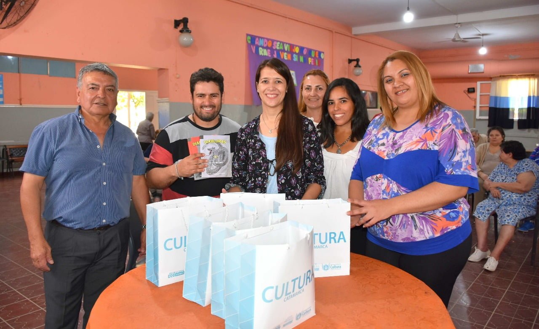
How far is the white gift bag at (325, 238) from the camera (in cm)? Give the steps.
Opposite edges: (315, 199), (315, 277)
Actual size ≈ 30.4 cm
Size in the image = 277 - 199 = 78 px
Focal length ≈ 400 px
Distance from the camera = focal length * actual size / size in the image = 400 * 30.4 / 78 = 155.9 cm
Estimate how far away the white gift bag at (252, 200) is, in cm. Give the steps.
Opposite edges: (220, 197), (285, 200)
Actual size ≈ 26.9 cm
Size in the image = sqrt((285 - 220)^2 + (200 - 197)^2) = 65 px
Distance from the camera = focal length * actual size / size in the image = 400 * 26.9 / 65 = 165.5 cm
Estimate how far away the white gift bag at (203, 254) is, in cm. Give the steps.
Opposite edges: (238, 202), (187, 300)
Actual size ≈ 36.3 cm
Size in the image = sqrt((238 - 187)^2 + (300 - 202)^2) = 110 px
Distance from the camera = focal length * actual size / size in the image = 400 * 36.3 / 110 = 132.0 cm
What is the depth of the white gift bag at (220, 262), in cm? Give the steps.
Opposite edges: (272, 211), (211, 313)
Actual size ≈ 36.2 cm
Size in the image = sqrt((272 - 211)^2 + (313 - 211)^2) = 119 px
Distance from the camera = focal length * actual size / size in the image = 400 * 36.2 / 119 = 121.7 cm
